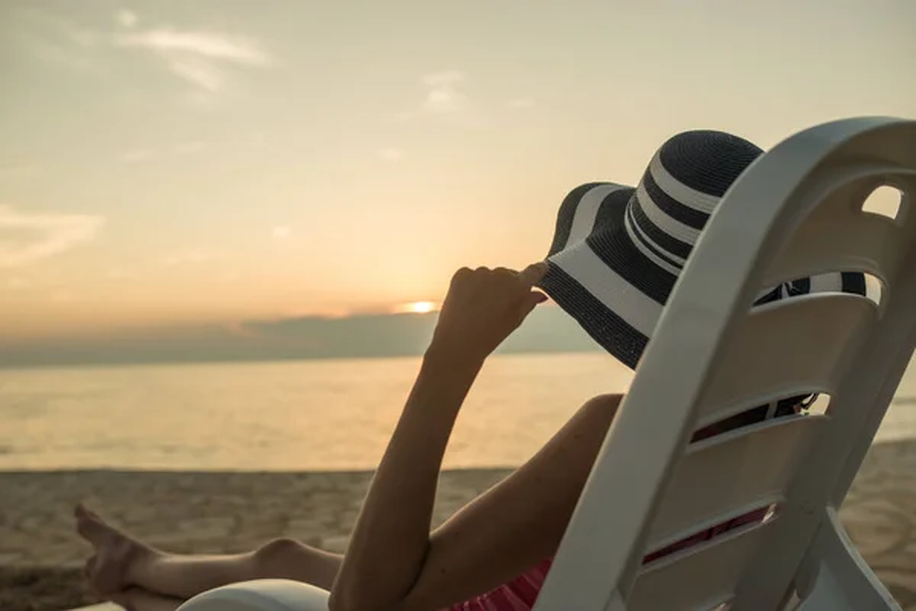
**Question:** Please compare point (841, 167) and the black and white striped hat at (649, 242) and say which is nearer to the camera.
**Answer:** Point (841, 167).

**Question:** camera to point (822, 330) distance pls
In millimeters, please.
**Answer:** I'd say 1368 millimeters.

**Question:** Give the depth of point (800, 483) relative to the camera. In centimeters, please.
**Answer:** Around 146.5 centimeters.

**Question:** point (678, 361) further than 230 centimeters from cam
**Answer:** No.

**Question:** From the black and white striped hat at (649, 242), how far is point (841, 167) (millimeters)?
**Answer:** About 463 millimeters apart.

